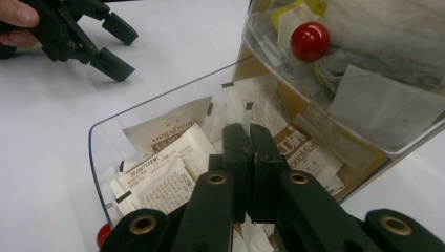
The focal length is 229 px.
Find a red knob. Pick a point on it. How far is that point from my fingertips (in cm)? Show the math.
Where the fingertips would meet: at (240, 139), depth ≈ 11.2 cm
Red knob: at (309, 41), depth ≈ 9.8 cm
Ahead = object depth - fingertip depth = 9.8 - 11.2 = -1.4 cm
Right of the fingertips ≈ 2.9 cm
Down from the fingertips ≈ -4.3 cm
Straight-line distance = sqrt(ahead^2 + right^2 + down^2) = sqrt((-1.4)^2 + 2.9^2 + (-4.3)^2) = 5.4 cm
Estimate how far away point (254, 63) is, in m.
0.186
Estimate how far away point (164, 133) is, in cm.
17.2
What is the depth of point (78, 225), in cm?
16.1
